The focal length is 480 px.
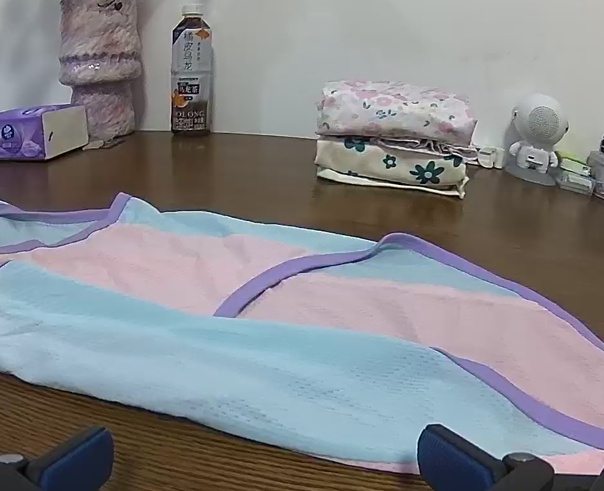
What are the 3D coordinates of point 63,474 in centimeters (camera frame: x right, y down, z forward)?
(-5.5, 5.2, 9.2)

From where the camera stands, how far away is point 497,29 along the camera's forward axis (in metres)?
0.648

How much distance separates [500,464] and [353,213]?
352 mm

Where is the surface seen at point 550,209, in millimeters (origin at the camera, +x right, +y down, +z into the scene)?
(304, -53, 531)

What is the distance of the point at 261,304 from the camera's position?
0.905 feet

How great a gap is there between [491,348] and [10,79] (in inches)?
37.86

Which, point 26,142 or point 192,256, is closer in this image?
point 192,256

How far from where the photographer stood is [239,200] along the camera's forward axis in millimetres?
450

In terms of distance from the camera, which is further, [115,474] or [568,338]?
[568,338]

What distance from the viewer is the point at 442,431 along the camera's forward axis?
12.5 centimetres

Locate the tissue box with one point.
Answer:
(33,133)

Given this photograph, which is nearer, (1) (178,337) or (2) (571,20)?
(1) (178,337)

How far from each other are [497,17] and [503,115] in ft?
0.521

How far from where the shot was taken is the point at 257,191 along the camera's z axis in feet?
1.576

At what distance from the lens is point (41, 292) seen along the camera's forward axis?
0.243 meters

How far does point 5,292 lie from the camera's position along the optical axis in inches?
9.50

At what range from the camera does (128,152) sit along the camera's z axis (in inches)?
24.45

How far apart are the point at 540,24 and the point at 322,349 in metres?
0.678
